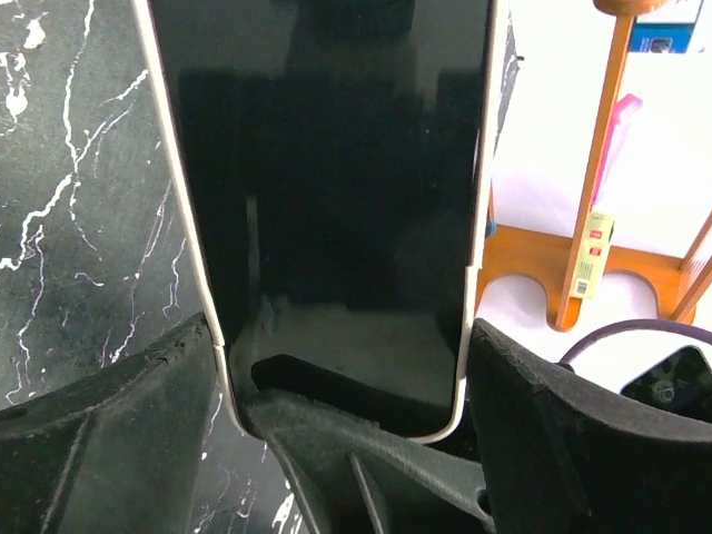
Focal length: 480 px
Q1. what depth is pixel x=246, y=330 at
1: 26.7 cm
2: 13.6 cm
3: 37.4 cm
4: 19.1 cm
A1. 2

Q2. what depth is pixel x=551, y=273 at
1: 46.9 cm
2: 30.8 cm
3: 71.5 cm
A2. 3

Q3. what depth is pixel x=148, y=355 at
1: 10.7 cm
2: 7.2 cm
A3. 1

